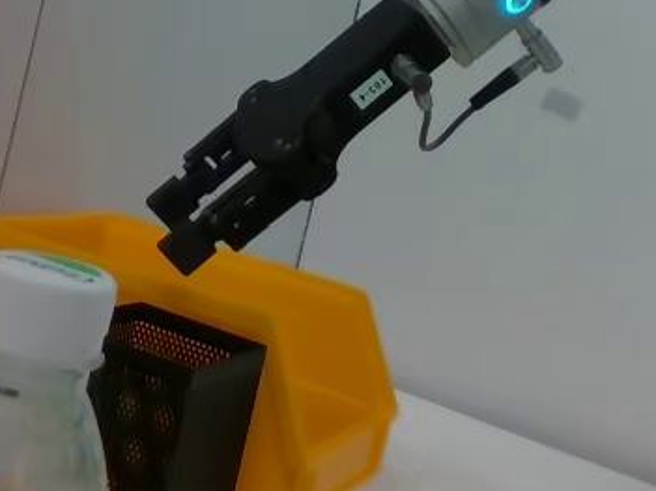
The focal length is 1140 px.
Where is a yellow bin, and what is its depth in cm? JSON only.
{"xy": [326, 411], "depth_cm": 66.3}
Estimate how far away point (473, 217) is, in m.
0.98
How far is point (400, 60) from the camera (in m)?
0.51
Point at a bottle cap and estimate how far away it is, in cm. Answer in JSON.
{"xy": [38, 308], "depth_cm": 24.7}
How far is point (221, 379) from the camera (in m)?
0.49
